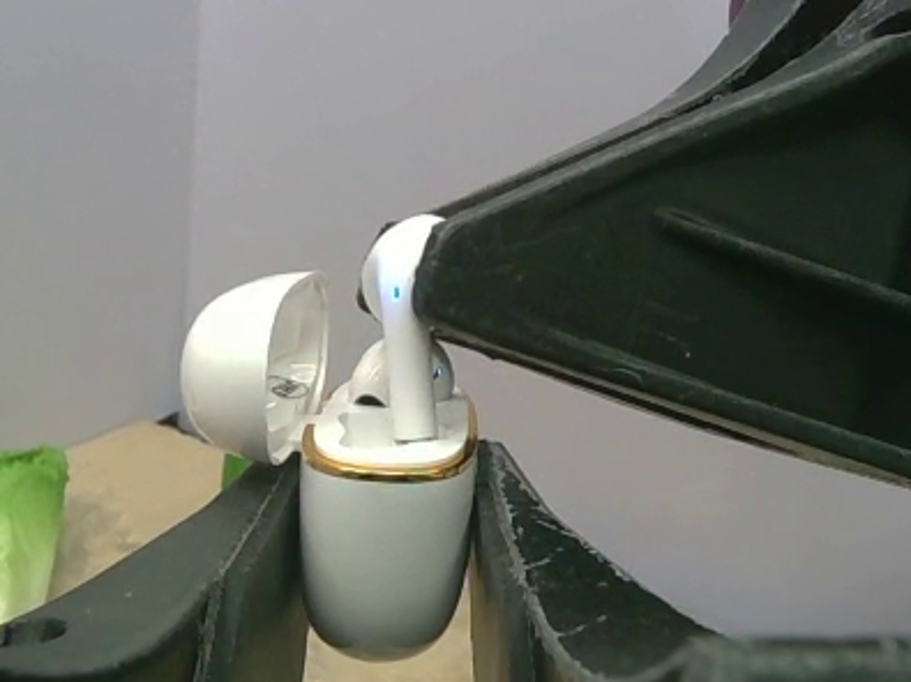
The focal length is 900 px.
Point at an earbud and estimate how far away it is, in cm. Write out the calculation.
Position in the image: (388, 277)
Edge pixels: (399, 441), (401, 222)
Size in pixels = √((401 - 399)² + (441 - 222)²) = 219 px
Real size ≈ 2.9 cm
Distance = focal length · real size / size in pixels = 900 · 2.9 / 219 = 11.9 cm
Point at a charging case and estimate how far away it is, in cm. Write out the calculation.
Position in the image: (384, 505)
Edge pixels: (254, 282), (451, 615)
Size in pixels = √((451 - 254)² + (615 - 282)²) = 387 px
Real size ≈ 5.1 cm
Distance = focal length · real size / size in pixels = 900 · 5.1 / 387 = 11.9 cm
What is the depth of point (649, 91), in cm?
68.1
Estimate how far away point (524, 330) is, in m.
0.116
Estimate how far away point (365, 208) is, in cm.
82.1
